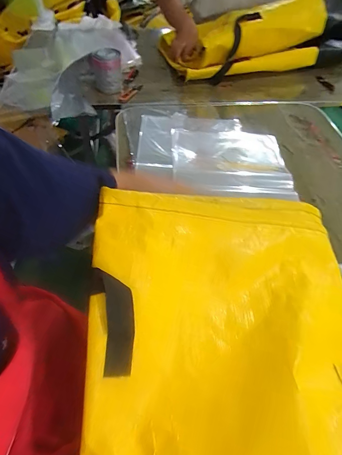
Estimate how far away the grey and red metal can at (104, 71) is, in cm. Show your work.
Endpoints: (107, 48), (107, 94)
Physical size ≈ 12.6 cm
Size in the image = 94 - 48 = 46 px
Focal length ≈ 280 px
Depth = focal length * physical size / size in the image = 280 * 12.6 / 46 = 76.7 cm
